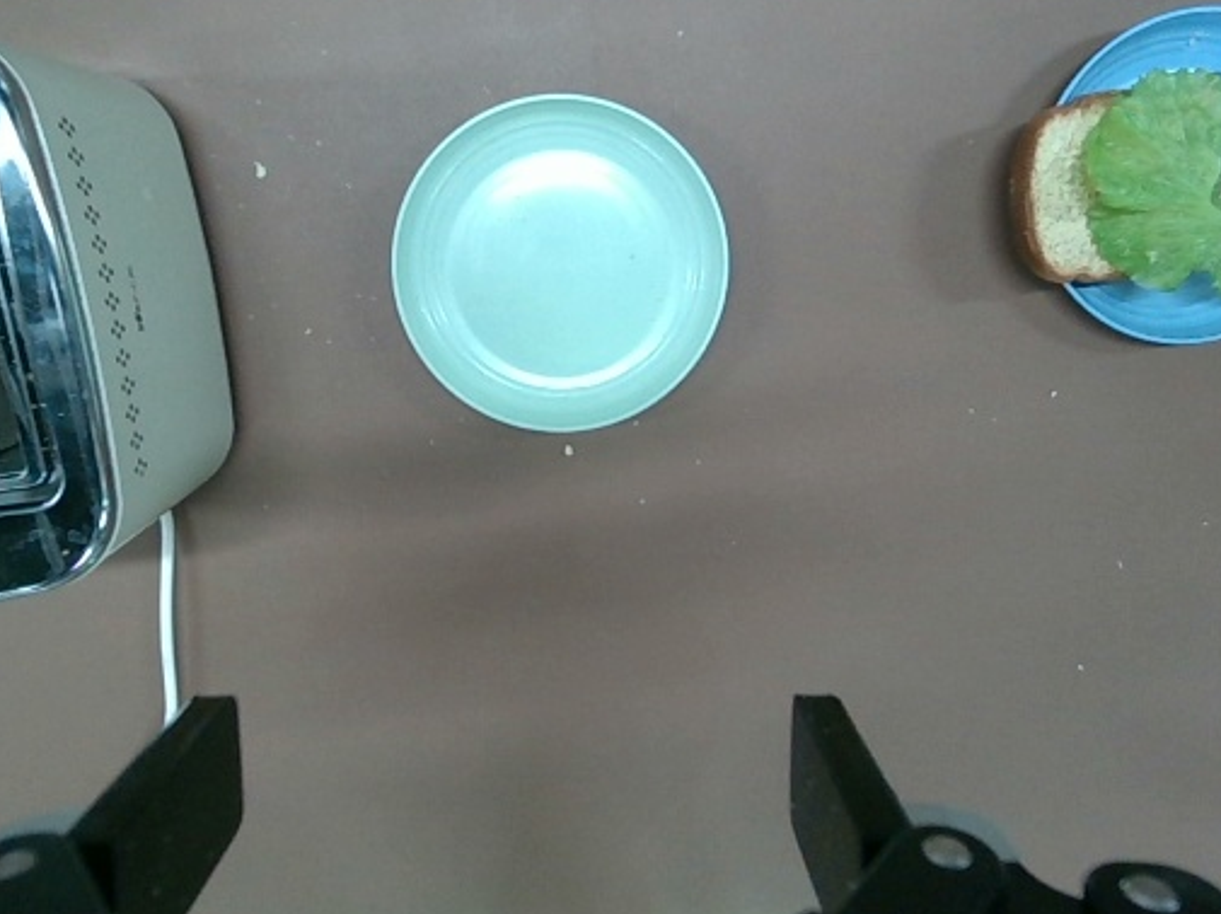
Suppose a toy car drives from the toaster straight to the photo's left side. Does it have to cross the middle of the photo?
no
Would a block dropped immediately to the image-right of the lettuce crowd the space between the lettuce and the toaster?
no
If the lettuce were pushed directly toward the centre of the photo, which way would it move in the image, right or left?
left
